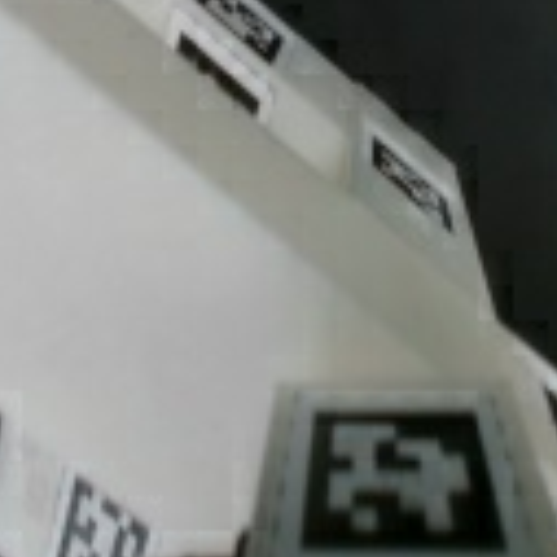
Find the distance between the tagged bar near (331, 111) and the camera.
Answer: 15.8 centimeters.
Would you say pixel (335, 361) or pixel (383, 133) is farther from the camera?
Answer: Pixel (383, 133).
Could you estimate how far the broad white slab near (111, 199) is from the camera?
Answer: 9.9 centimeters.
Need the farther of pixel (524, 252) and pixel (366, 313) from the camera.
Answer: Pixel (524, 252).
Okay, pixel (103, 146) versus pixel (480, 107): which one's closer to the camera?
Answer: Pixel (103, 146).
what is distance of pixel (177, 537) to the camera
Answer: 10.4 centimeters.
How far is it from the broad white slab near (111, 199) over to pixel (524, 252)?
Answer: 12.7 centimeters.
